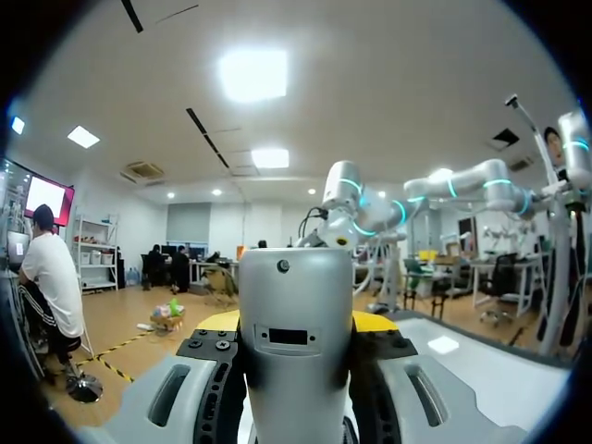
Q1. Find the depth of pixel [229, 120]. I need it in metres. Tell me briefly.
A1. The depth is 2.08 metres.

Q2. Depth ordering question: pixel [462, 159] in front of pixel [460, 230] relative to the camera? (yes/no)
A2. yes

Q3. what depth is pixel [211, 222] at
I need it in metres. Tell me briefly.
A3. Its depth is about 4.90 metres.

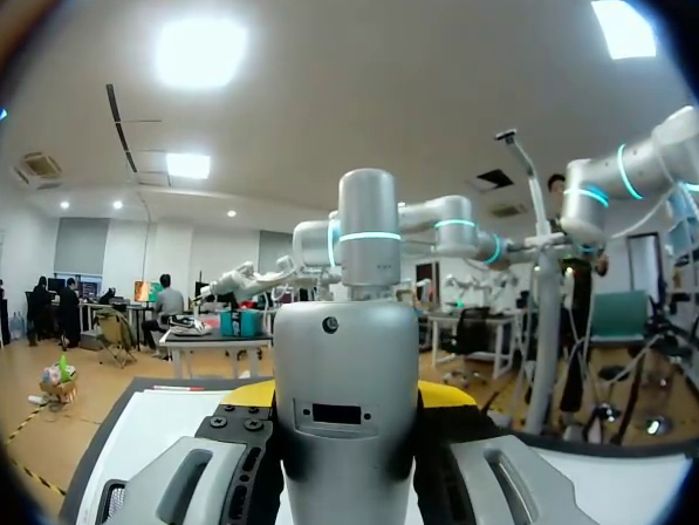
Q4. Find the depth of pixel [274, 80]. I need it in metres. Tell me briefly.
A4. The depth is 1.51 metres.

Q5. Depth ordering question: pixel [505, 203] in front of pixel [441, 72] relative to the camera? (yes/no)
A5. no

Q6. what depth is pixel [511, 163] at
I need it in metres. Tell me briefly.
A6. Its depth is about 2.39 metres.

